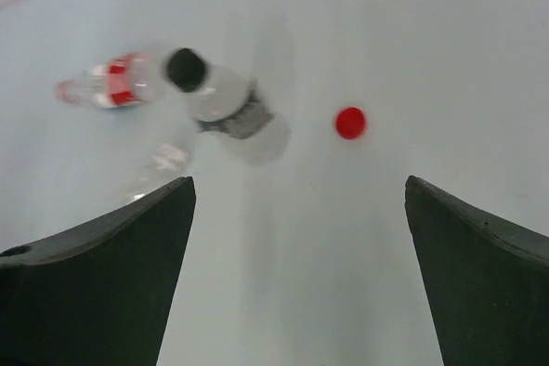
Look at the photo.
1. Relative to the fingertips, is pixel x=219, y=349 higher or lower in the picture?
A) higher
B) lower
B
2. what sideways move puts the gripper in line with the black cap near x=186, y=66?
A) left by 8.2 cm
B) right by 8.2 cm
A
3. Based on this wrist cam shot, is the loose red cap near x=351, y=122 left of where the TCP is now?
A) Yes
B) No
B
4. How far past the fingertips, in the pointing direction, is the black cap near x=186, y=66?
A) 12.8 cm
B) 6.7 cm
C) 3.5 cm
A
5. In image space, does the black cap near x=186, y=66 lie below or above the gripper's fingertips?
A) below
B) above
B
